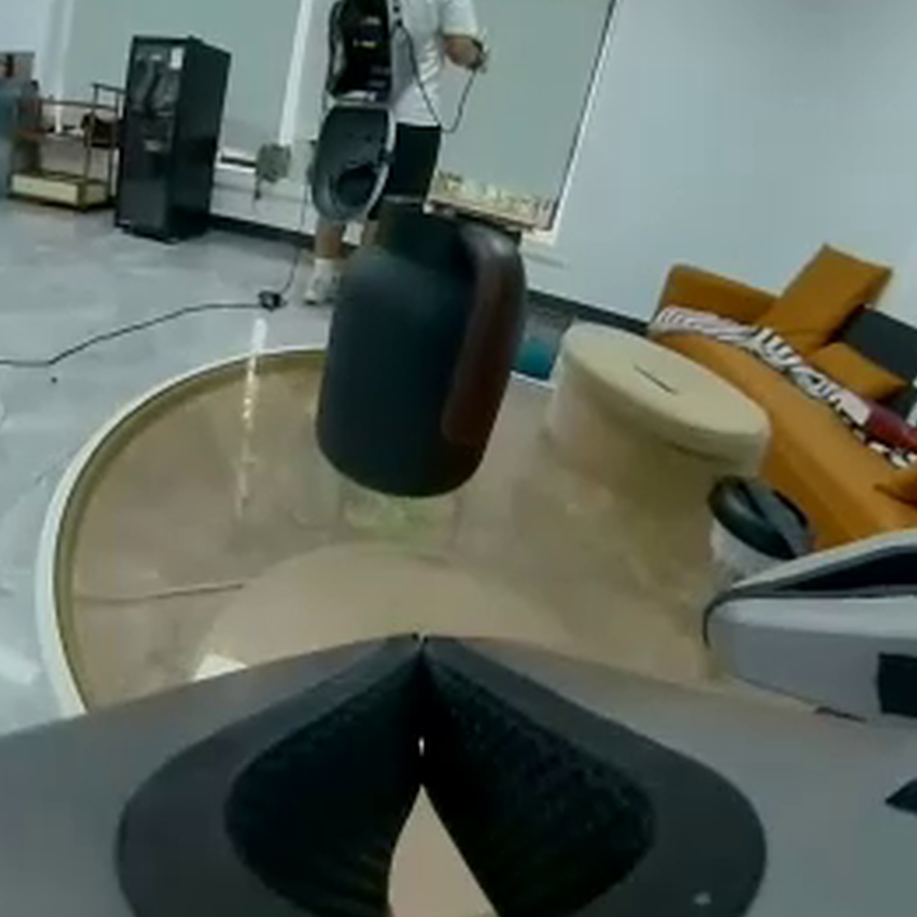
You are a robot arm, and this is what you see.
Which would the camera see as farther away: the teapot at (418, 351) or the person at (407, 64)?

The person.

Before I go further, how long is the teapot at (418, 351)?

0.185 m.

